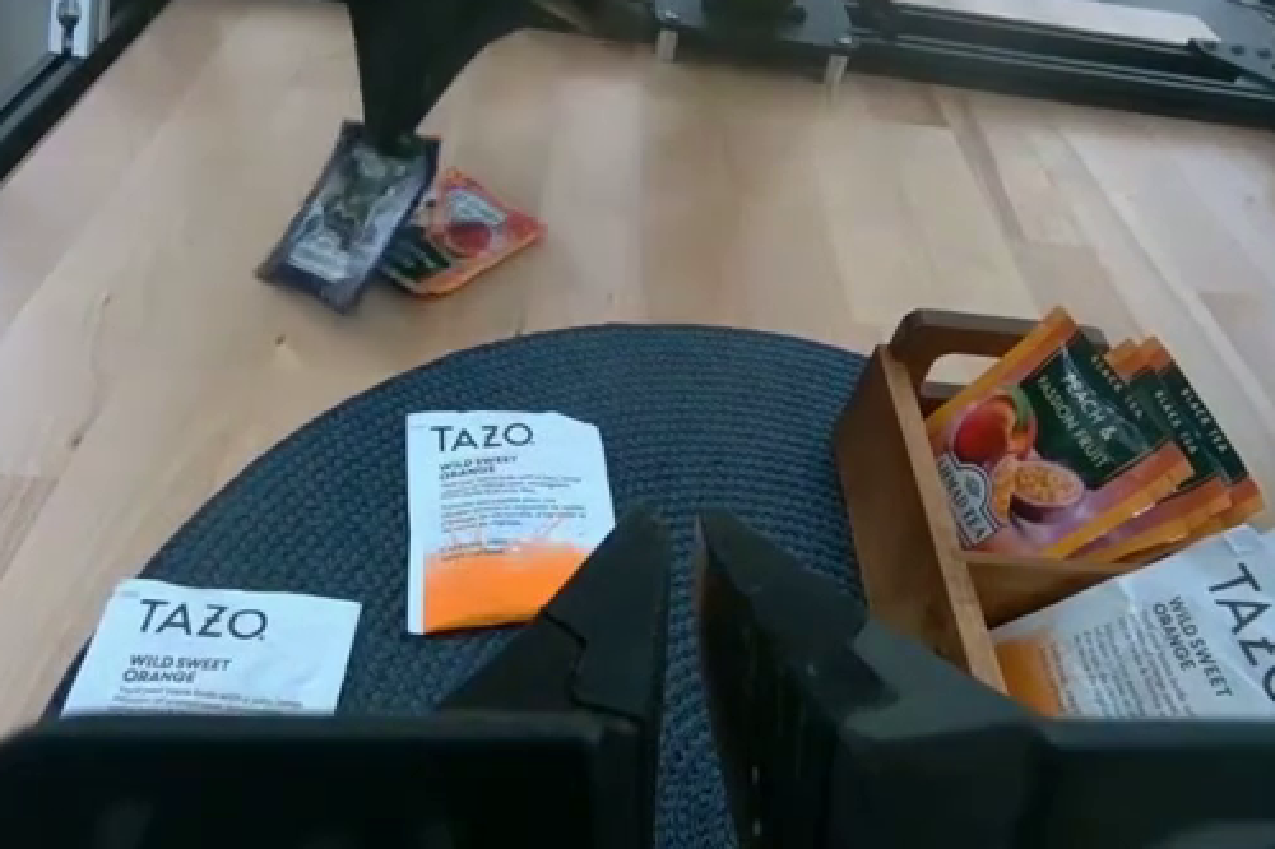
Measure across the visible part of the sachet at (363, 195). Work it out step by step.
Real span ≈ 7.2 cm
Edge pixels: (306, 293), (398, 137)
Span in pixels = √((398 - 306)² + (293 - 137)²) = 181 px
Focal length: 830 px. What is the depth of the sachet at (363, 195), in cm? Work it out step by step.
Distance = focal length · real span / span in pixels = 830 · 7.2 / 181 = 33.0 cm
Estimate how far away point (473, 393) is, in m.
0.304
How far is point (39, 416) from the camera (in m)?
0.276
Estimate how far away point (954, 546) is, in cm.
22.7
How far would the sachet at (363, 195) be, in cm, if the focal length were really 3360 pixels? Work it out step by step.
Distance = focal length · real span / span in pixels = 3360 · 7.2 / 181 = 133.7 cm
